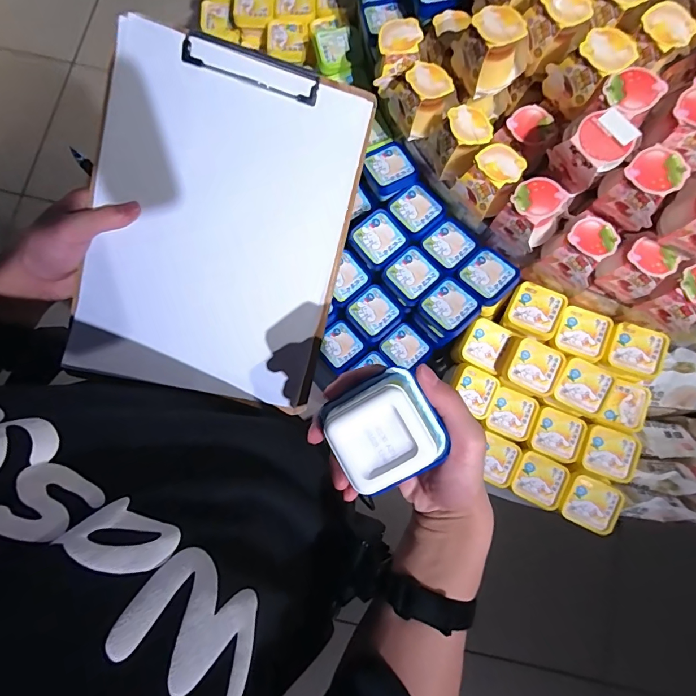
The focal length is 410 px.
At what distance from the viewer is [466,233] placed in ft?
2.070

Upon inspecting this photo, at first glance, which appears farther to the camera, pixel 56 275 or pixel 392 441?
pixel 56 275

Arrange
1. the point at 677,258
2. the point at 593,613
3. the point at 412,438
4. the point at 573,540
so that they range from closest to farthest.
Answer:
the point at 412,438 → the point at 677,258 → the point at 593,613 → the point at 573,540

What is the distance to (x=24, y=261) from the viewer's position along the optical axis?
13.66 inches

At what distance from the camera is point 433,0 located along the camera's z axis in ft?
1.858

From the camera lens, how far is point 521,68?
0.517m

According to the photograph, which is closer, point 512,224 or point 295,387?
point 295,387

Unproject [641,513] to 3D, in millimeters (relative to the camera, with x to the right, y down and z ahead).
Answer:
(464, 262, 652)

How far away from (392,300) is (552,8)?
1.312 ft

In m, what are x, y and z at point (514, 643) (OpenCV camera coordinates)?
(0.609, 1.080, 1.509)

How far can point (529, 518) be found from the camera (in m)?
1.960

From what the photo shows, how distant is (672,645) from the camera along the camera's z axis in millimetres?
1487

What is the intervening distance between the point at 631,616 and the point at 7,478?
6.886ft

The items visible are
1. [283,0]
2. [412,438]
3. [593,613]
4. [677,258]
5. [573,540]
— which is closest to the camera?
[412,438]

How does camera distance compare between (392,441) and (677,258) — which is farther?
(677,258)

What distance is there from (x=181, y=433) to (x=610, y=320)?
23.54 inches

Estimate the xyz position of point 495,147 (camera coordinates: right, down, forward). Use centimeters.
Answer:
(18.7, -25.4, 52.3)

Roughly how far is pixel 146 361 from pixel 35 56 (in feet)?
7.000

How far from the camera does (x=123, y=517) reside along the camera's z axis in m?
0.207

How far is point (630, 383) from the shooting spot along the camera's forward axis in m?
0.625

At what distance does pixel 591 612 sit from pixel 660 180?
5.822 ft

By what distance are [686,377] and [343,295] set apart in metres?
0.555

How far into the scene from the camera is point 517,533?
1.915 metres
